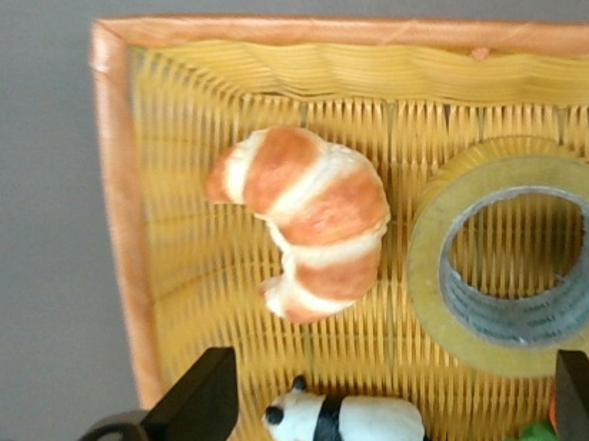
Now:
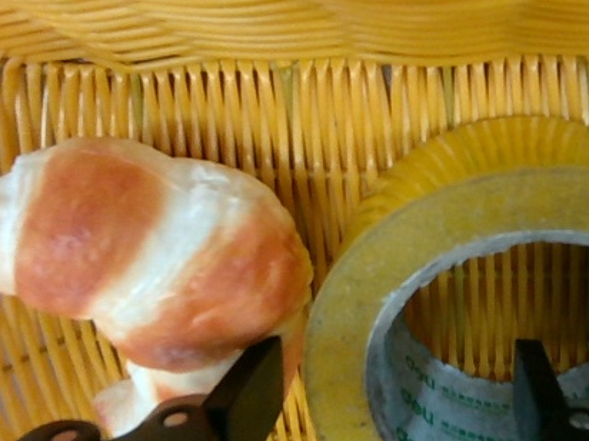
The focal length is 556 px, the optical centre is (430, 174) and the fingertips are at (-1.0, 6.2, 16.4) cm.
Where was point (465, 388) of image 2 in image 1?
[482, 299]
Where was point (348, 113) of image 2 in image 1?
[424, 131]
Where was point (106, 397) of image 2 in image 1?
[265, 284]
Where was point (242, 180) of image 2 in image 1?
[357, 154]
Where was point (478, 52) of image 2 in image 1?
[499, 100]
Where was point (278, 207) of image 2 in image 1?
[374, 172]
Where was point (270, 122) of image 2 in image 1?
[379, 134]
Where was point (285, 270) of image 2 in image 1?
[373, 200]
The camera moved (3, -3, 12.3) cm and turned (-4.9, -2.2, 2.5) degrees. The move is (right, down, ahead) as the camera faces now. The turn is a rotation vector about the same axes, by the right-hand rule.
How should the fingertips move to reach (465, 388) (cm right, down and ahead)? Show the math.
In image 1: (482, 299)
Lens distortion: small
With the camera's turn undone = (482, 299) rotated by (4.9, 2.2, -2.5) degrees = (507, 248)
Disparity in y = 248 - 388 = -140 px
Pixels from centre = 248 - 174 = 74 px
Depth = (focal length * move down - pixels from centre * move ahead) / disparity = (556 * (-3) - 74 * 12.3) / (-140) = (-1668 - 910.2) / (-140) = -2578.2 / (-140) = 18.4 cm
Right of the camera = (x - centre x) * depth / focal length = (465 - 430) * 18.4 / 556 = 1.2 cm
Down from the camera = (y - centre y) * depth / focal length = (388 - 174) * 18.4 / 556 = 7.1 cm
Offset = (right, down, depth) - fingertips = (1.2, 7.1, 18.4) - (-1.0, 6.2, 16.4) = (2.2, 0.9, 2.0) cm
Is that point where the fingertips would close? no
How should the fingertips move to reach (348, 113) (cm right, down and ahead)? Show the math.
In image 1: (424, 131)
Lens distortion: small
With the camera's turn undone = (424, 131) rotated by (4.9, 2.2, -2.5) degrees = (442, 83)
Disparity in x = 442 - 348 = 94 px
Pixels from centre = 442 - 430 = 12 px
Depth = (focal length * move right - pixels from centre * move ahead) / disparity = (556 * 3 - 12 * 12.3) / 94 = (1668 - 147.6) / 94 = 1520.4 / 94 = 16.2 cm
Right of the camera = (x - centre x) * depth / focal length = (348 - 430) * 16.2 / 556 = -2.4 cm
Down from the camera = (y - centre y) * depth / focal length = (113 - 174) * 16.2 / 556 = -1.8 cm
Offset = (right, down, depth) - fingertips = (-2.4, -1.8, 16.2) - (-1.0, 6.2, 16.4) = (-1.4, -8.0, -0.2) cm
Is that point where the fingertips would close? no
